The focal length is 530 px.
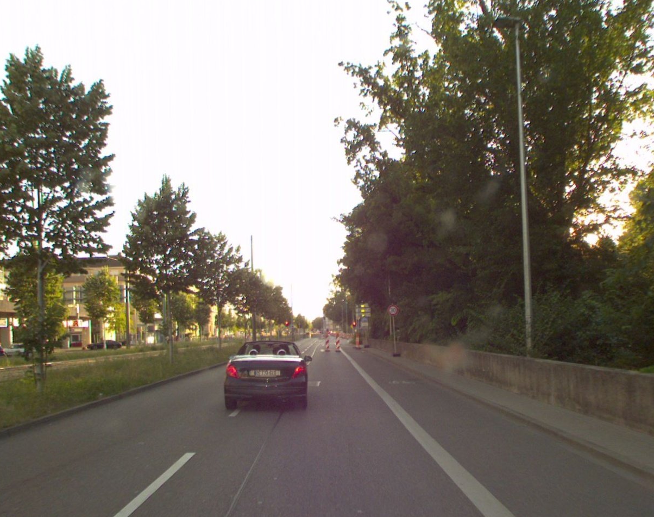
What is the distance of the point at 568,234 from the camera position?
51.7 ft

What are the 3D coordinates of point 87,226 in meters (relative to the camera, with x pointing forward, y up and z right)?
(11.90, 0.66, -5.36)

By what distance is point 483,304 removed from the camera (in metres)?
17.2

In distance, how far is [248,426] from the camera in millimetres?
8283

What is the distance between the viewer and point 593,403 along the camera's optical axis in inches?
322

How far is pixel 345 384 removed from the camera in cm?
1513

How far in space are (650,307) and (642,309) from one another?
268 mm

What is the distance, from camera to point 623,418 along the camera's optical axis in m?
7.33

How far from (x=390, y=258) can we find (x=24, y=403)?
22.2 metres

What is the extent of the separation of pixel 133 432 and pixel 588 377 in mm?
7273

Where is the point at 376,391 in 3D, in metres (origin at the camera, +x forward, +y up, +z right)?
(13.37, -3.42, 1.29)

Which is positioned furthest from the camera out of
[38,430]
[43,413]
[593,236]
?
[593,236]

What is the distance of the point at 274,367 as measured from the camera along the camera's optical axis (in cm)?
975

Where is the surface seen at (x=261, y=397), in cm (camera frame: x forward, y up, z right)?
(954, -256, -124)

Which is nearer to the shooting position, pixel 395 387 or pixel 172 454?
pixel 172 454

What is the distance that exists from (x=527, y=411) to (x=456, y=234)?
13961 mm

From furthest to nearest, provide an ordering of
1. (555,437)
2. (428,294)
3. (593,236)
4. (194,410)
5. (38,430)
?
(428,294), (593,236), (194,410), (38,430), (555,437)

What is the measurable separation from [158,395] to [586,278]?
13.5 metres

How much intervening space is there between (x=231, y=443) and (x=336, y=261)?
40.5m

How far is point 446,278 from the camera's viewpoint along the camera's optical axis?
25525 millimetres

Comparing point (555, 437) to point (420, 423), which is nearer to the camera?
point (555, 437)

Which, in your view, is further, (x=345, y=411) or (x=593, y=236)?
(x=593, y=236)

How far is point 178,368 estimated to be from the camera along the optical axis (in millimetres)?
17976
